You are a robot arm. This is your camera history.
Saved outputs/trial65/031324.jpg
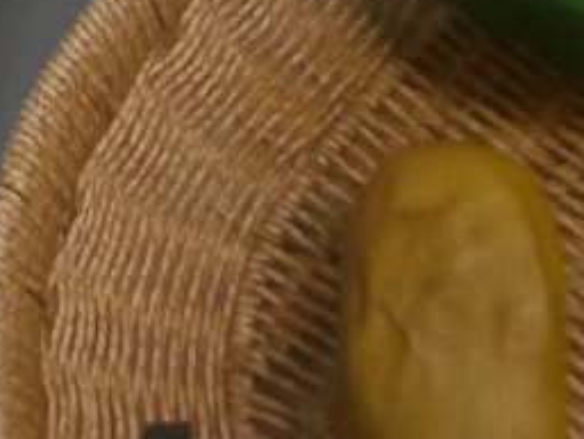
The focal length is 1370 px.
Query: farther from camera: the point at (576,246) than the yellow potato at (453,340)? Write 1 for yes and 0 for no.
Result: 1
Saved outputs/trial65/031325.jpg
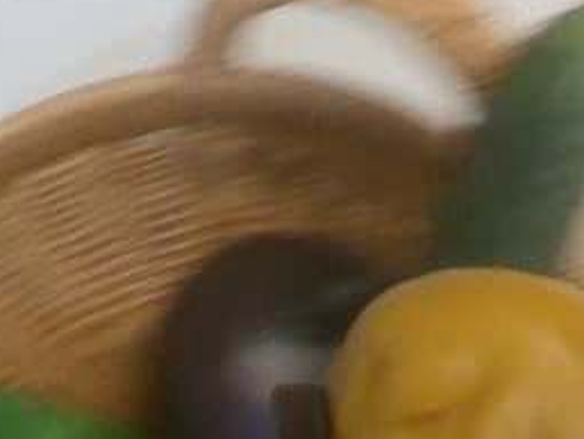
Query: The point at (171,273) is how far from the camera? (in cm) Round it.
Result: The point at (171,273) sits 42 centimetres from the camera.
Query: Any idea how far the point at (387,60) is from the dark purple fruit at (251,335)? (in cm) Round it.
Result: The vector from the point at (387,60) to the dark purple fruit at (251,335) has a length of 14 centimetres.
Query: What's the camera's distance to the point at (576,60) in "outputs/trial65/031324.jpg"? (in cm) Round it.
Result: Judging by eye, the point at (576,60) in "outputs/trial65/031324.jpg" is 36 centimetres from the camera.
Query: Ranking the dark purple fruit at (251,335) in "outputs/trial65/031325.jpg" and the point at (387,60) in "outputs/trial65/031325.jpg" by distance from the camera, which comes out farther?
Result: Between the dark purple fruit at (251,335) in "outputs/trial65/031325.jpg" and the point at (387,60) in "outputs/trial65/031325.jpg", the one lying at greater depth is the point at (387,60) in "outputs/trial65/031325.jpg".
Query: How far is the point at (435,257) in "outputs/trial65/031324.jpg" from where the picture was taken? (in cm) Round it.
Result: The camera is separated from the point at (435,257) in "outputs/trial65/031324.jpg" by 32 centimetres.
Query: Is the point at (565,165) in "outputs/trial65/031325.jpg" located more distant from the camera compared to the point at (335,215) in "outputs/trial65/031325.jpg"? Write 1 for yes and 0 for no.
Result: 0
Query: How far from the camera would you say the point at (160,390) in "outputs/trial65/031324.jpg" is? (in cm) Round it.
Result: In camera coordinates, the point at (160,390) in "outputs/trial65/031324.jpg" has a depth of 36 centimetres.
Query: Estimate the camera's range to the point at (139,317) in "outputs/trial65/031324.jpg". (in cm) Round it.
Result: The point at (139,317) in "outputs/trial65/031324.jpg" appears at a camera distance of 36 centimetres.
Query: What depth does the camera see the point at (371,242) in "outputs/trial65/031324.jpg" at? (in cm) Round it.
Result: Relative to the camera, the point at (371,242) in "outputs/trial65/031324.jpg" sits at a depth of 33 centimetres.
